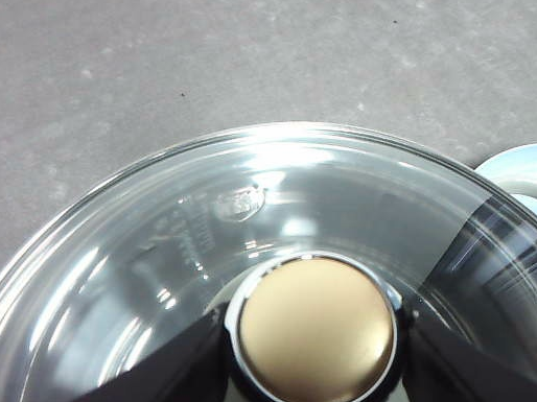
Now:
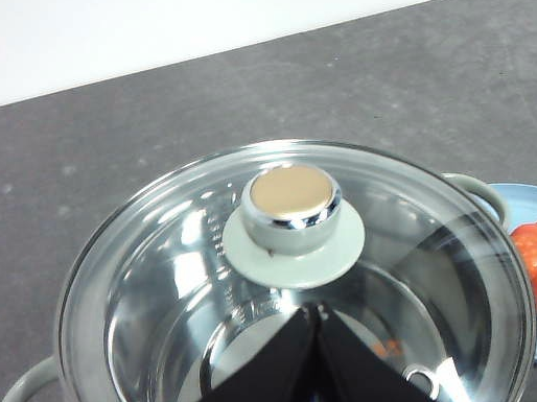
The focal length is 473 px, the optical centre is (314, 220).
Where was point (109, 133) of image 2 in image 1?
[41, 25]
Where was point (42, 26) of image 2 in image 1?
out of view
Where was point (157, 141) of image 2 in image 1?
[106, 42]
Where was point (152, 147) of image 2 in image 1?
[99, 51]
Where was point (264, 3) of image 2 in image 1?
out of view
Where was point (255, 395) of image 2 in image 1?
on the gripper
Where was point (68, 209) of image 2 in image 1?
out of view
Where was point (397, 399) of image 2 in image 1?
on the gripper
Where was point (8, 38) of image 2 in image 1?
out of view
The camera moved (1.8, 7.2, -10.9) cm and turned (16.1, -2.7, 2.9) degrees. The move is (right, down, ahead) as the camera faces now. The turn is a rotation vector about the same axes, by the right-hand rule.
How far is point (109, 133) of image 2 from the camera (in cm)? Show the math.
Same point in image 1: (41, 25)
Lens distortion: small
Corrected for the turn = (41, 25) rotated by (-16.1, 2.7, -2.9) degrees = (81, 182)
Disparity in y = 182 − 133 = 49 px
Pixels from centre = 182 − 220 = -38 px
Depth = (focal length × move down − pixels from centre × move ahead) / disparity = (473 × 7.2 − (-38) × (-10.9)) / 49 = (3405.6 − 414.2) / 49 = 2991.4 / 49 = 61.0 cm
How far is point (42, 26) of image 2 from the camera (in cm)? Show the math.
Same point in image 1: out of view, so can't triangulate
Estimated depth ≈ 60.1 cm
